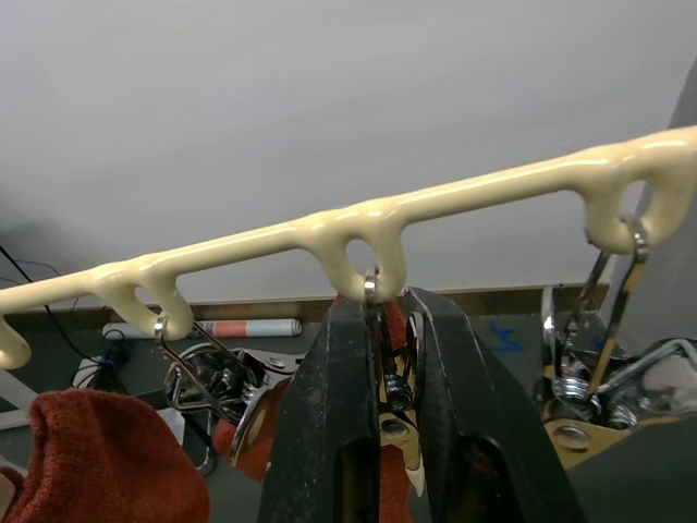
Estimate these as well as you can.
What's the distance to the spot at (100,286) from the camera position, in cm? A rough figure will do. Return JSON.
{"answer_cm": 8}
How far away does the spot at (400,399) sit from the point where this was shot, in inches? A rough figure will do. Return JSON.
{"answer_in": 3}
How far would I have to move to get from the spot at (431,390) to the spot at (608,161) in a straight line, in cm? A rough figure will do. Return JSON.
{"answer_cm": 5}
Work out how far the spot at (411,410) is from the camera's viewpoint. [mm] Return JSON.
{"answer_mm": 84}
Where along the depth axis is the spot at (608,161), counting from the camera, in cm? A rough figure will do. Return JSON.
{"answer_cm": 7}
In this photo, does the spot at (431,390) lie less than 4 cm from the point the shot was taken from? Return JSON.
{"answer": false}
